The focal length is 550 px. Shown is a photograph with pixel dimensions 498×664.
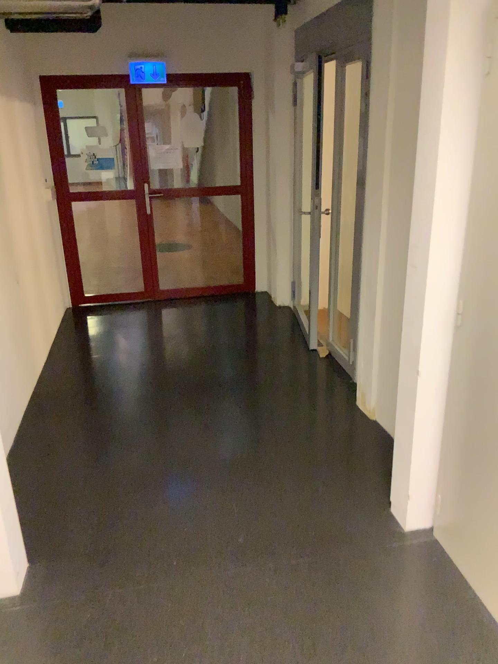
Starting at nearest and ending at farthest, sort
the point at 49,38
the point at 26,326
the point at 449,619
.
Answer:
the point at 449,619 → the point at 26,326 → the point at 49,38

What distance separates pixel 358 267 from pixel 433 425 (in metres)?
1.79

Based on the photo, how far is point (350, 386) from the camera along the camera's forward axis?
3.67m

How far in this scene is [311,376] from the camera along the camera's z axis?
3793 mm

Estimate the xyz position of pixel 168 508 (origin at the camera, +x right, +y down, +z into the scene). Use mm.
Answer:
(-352, 815, 2451)

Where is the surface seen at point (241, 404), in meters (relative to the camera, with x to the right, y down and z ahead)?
(-0.04, 0.50, 3.43)

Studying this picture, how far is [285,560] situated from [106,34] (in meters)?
3.95

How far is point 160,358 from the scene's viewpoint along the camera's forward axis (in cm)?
416

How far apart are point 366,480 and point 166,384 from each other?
1.62 m

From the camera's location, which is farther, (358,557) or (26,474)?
(26,474)

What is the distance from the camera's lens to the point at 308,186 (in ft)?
14.2

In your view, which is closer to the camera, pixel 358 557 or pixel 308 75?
pixel 358 557

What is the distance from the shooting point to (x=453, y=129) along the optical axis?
179cm

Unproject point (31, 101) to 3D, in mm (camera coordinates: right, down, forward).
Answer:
(-1515, -1562, 3859)

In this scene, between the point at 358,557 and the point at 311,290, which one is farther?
the point at 311,290

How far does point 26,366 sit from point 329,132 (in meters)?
2.55

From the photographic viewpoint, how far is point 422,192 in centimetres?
186

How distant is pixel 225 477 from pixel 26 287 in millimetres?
1930

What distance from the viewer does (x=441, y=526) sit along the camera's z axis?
2135 millimetres

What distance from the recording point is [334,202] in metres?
3.90

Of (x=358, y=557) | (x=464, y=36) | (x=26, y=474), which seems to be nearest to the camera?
(x=464, y=36)

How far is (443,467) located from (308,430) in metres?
1.08

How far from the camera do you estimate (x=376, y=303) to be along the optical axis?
118 inches
